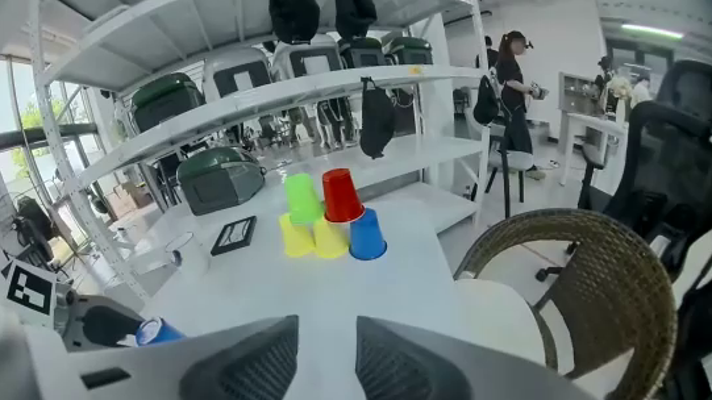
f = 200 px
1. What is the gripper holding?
Nothing
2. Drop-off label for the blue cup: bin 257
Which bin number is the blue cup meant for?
The blue cup is meant for bin 257.
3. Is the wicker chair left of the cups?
No, the wicker chair is to the right of the cups.
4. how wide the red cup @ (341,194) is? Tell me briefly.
54 millimetres, roughly.
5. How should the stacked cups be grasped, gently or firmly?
Gently
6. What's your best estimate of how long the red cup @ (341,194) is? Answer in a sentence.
My estimate is 88 millimetres.
